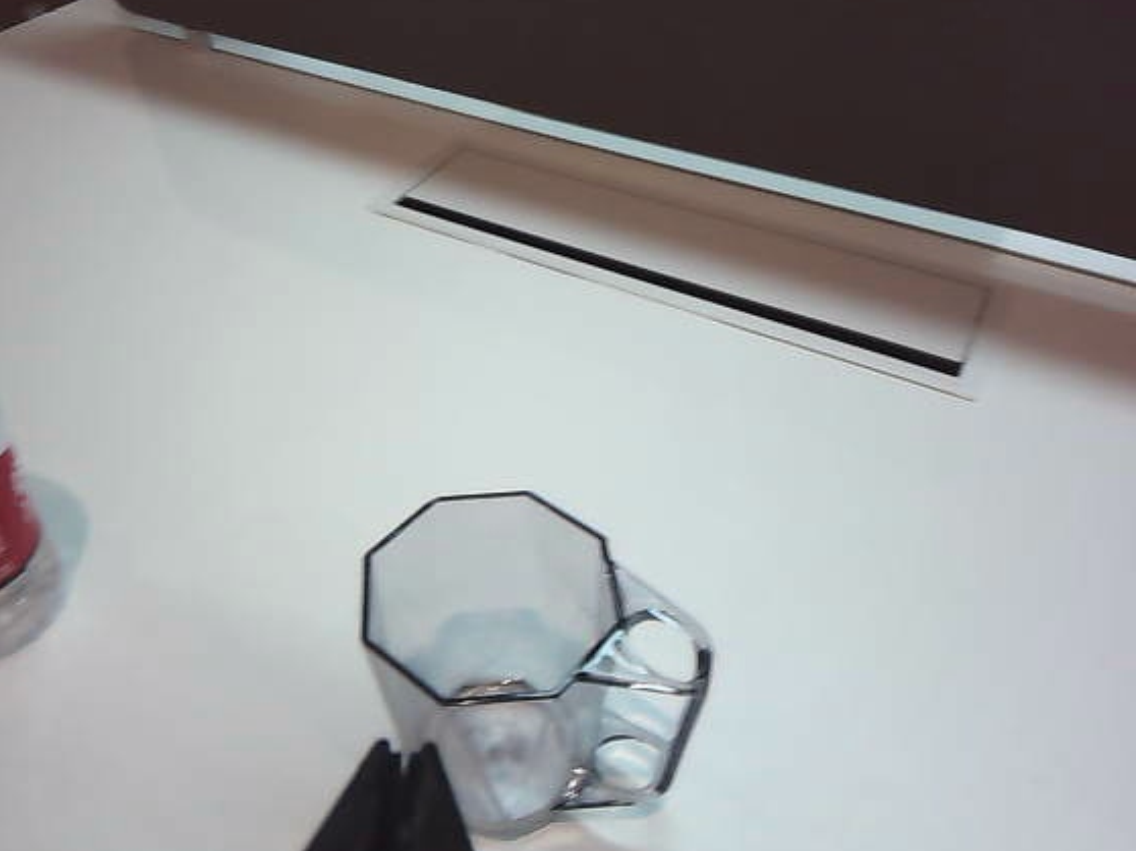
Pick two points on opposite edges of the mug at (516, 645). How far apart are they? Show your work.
Real size ≈ 12.9 cm
Opposite edges: (410, 518), (646, 799)
Size in the image = sqrt((646 - 410)^2 + (799 - 518)^2) = 367 px
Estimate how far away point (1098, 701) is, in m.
0.360
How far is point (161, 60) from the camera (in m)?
0.836
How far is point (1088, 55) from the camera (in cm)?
48.5
